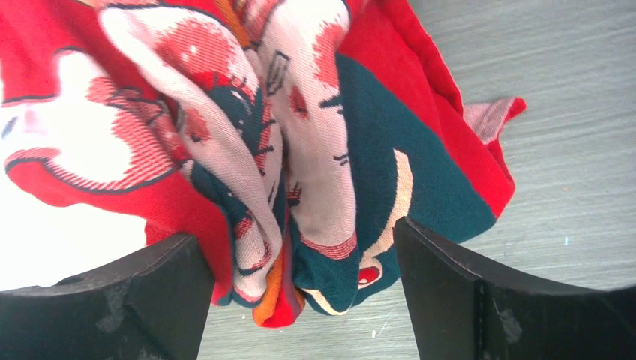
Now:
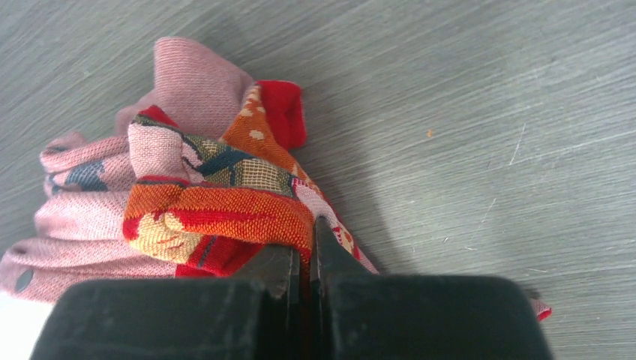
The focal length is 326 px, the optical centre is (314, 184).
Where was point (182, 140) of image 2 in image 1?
out of view
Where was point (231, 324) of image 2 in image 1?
on the gripper
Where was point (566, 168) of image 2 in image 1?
[458, 79]
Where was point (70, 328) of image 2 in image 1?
on the gripper
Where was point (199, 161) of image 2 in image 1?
out of view
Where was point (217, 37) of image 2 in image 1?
out of view
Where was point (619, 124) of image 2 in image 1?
[482, 55]
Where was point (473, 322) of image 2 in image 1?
on the gripper
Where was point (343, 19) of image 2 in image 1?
out of view
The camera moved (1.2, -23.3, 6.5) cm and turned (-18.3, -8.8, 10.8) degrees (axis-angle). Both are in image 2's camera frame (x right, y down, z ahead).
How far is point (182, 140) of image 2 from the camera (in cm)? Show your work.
Match in image 1: out of view, so can't triangulate
Depth: about 13.6 cm
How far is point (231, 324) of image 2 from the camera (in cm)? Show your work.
Match in image 1: it moves with the camera, so can't triangulate
Depth: about 3.2 cm
